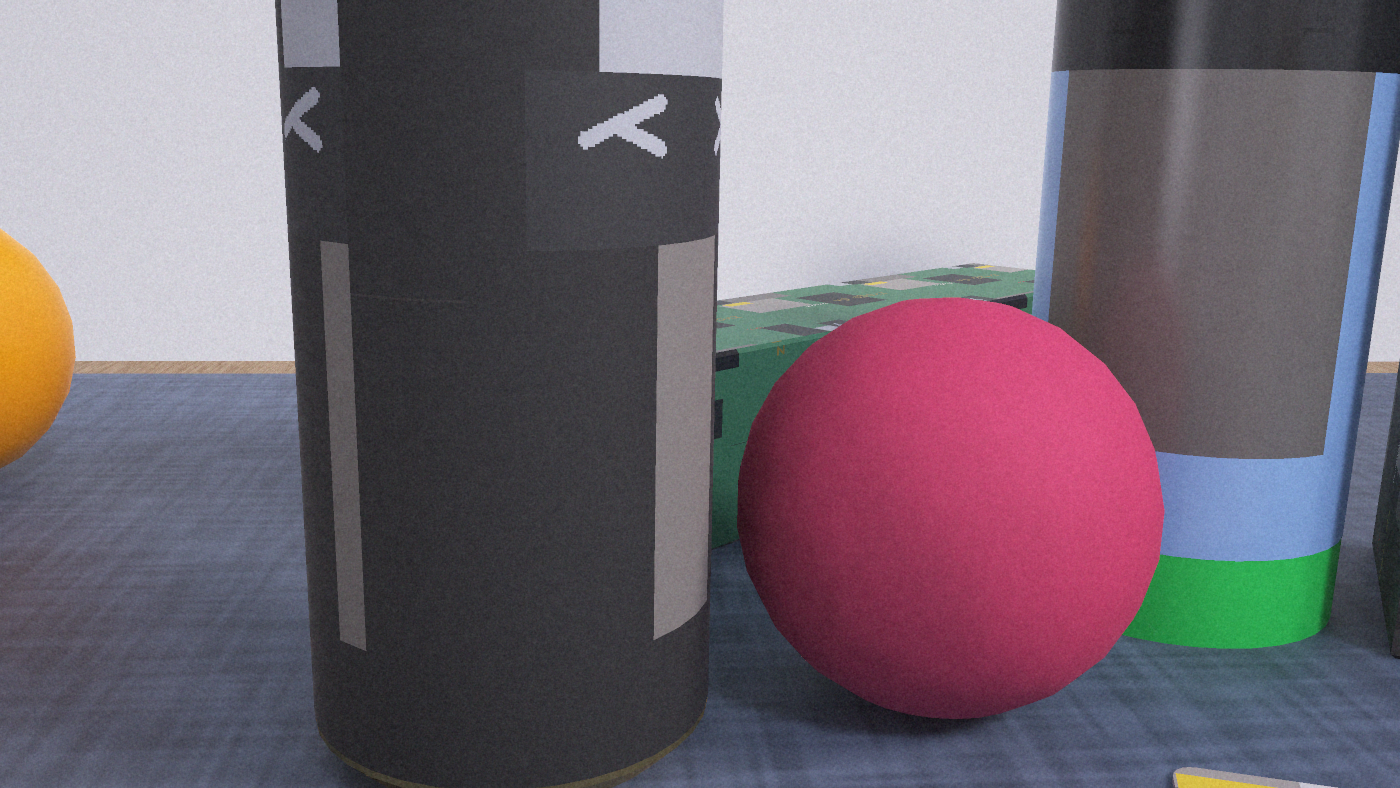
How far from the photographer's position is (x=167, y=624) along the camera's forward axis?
0.20 metres

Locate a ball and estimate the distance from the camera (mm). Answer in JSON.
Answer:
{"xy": [950, 507], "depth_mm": 147}

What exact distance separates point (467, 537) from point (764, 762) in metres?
0.05

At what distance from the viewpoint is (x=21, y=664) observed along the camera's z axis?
18.6 cm

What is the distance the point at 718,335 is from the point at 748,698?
88 mm

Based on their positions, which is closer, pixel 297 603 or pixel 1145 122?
pixel 1145 122

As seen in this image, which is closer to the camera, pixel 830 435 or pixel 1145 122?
pixel 830 435

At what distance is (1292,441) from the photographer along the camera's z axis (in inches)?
7.60

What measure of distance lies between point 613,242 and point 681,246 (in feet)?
0.03

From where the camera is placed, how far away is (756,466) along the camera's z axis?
0.544 ft

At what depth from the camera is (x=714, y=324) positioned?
156mm

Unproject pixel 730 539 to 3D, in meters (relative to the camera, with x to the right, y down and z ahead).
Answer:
(0.006, 0.028, 0.242)

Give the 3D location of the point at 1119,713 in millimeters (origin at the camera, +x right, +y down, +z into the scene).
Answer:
(60, 46, 178)

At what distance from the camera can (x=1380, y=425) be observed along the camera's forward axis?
0.35m

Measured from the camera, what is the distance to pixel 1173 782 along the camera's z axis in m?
0.16

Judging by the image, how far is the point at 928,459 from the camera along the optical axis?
14.8 centimetres

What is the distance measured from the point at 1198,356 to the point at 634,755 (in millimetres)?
106

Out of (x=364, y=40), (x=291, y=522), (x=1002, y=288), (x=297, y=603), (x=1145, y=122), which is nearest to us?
(x=364, y=40)
